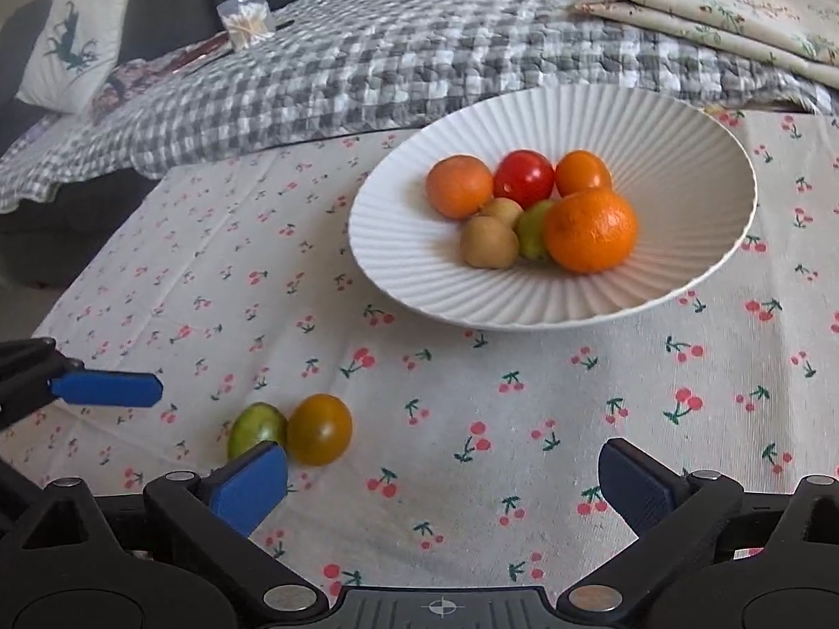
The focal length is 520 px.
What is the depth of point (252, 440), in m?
0.215
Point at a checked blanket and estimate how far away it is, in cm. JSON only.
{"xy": [374, 48], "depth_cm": 43.1}
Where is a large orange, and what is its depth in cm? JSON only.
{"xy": [590, 231], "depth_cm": 21.4}
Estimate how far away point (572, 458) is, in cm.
19.1
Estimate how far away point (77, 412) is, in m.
0.297
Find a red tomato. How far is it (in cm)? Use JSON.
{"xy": [524, 174], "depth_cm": 27.3}
